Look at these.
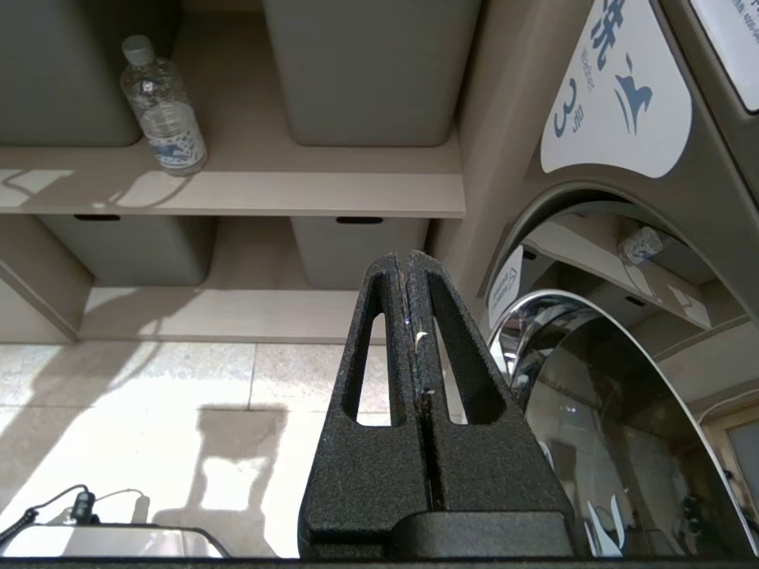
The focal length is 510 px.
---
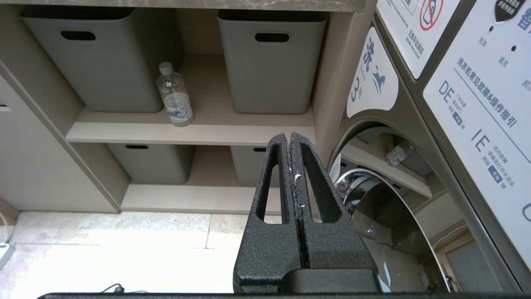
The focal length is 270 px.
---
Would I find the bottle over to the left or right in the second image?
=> left
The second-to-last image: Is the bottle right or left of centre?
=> left
